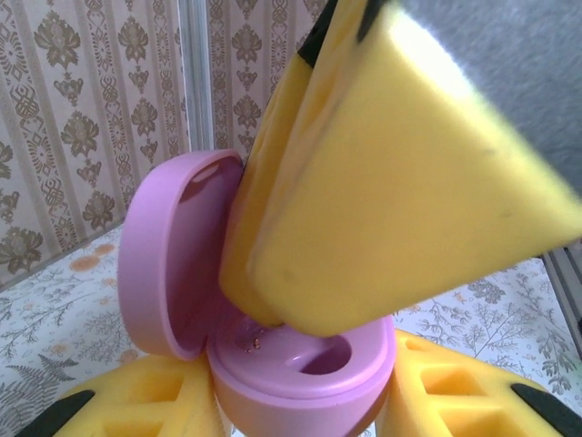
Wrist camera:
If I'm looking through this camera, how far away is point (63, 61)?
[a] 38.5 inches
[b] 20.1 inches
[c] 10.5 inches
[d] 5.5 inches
b
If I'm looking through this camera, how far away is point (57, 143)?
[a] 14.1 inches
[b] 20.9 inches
b
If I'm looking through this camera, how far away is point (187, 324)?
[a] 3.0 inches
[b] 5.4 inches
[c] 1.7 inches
a
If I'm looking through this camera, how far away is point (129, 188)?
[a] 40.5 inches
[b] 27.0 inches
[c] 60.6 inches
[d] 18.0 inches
b
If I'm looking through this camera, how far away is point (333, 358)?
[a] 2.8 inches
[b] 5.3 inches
a
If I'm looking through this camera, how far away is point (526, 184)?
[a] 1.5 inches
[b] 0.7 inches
a
